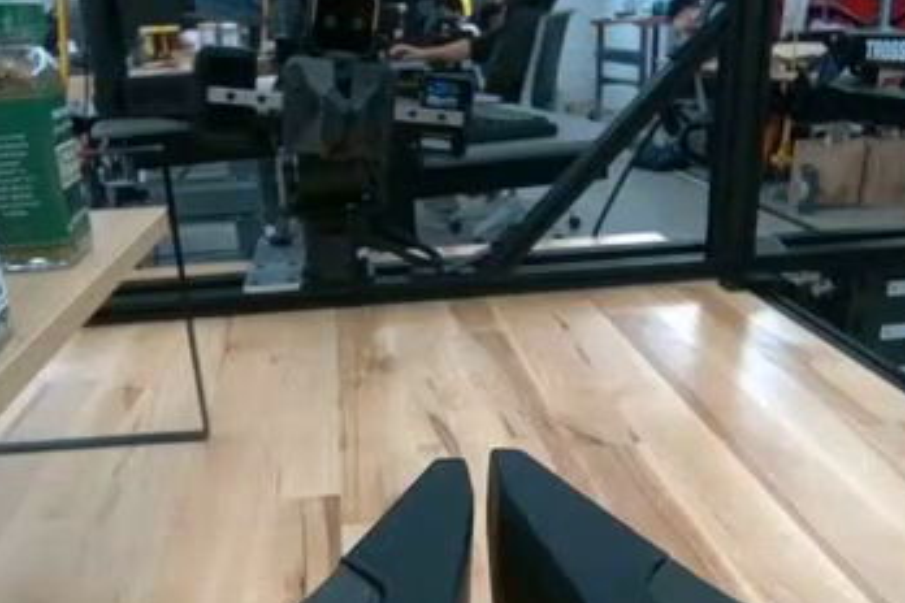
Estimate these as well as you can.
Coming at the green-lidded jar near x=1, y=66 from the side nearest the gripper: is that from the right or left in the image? right
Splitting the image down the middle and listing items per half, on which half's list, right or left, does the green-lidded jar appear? left
